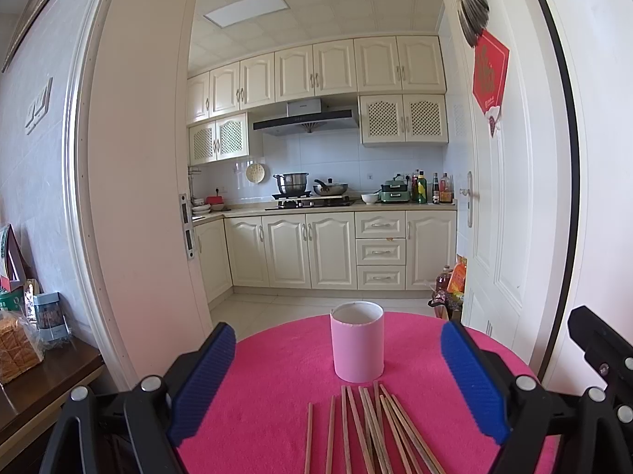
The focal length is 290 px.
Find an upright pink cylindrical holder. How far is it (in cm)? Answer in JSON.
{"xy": [357, 341], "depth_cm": 38.9}
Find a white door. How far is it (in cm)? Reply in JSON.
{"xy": [509, 216], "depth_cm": 79.0}
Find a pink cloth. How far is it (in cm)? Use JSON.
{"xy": [261, 447], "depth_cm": 29.0}
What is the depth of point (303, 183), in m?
2.68
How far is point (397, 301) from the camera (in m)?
2.32
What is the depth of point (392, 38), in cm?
201.9
